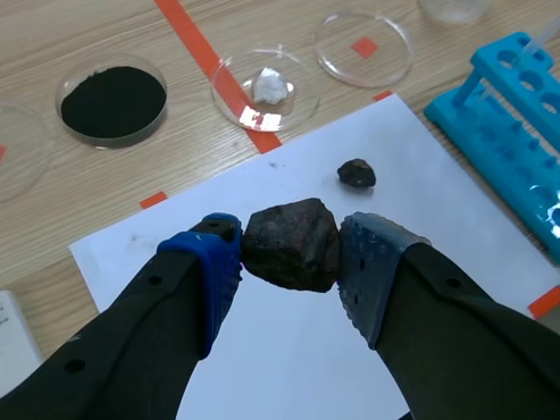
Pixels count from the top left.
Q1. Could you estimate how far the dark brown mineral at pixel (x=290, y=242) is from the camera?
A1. Approximately 13.3 cm.

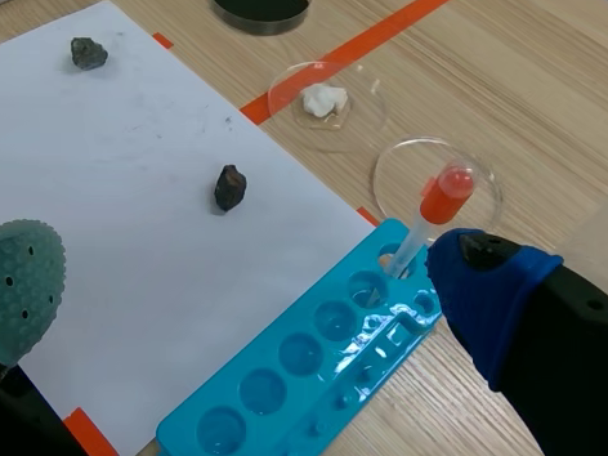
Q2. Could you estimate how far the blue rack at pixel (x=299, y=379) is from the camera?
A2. Approximately 25.8 cm.

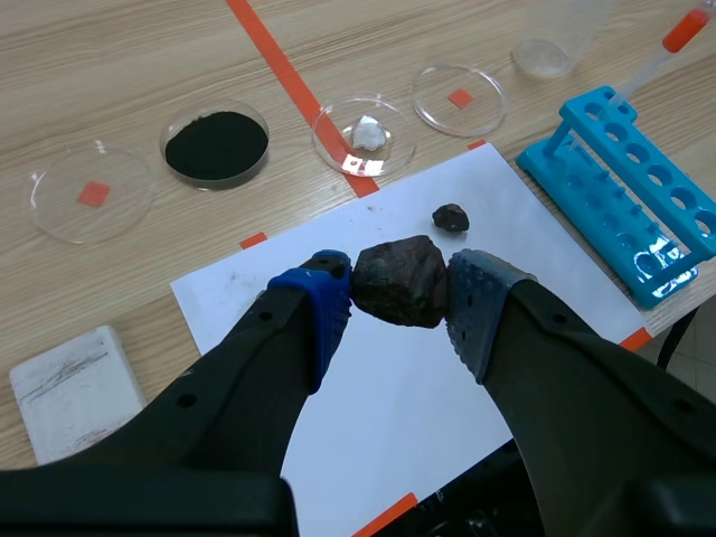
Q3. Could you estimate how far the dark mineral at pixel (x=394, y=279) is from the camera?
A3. Approximately 13.3 cm.

